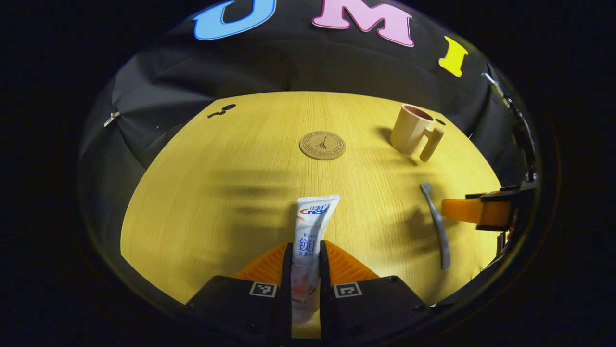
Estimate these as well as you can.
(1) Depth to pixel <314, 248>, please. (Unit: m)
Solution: 0.123 meters
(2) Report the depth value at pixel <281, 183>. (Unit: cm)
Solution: 23.0 centimeters
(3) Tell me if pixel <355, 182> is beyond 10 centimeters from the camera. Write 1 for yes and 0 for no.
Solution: 1
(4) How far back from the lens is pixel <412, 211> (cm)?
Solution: 19.9 centimeters
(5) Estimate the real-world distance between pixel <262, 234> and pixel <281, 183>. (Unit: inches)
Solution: 3.6 inches
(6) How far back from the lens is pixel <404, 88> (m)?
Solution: 0.416 meters
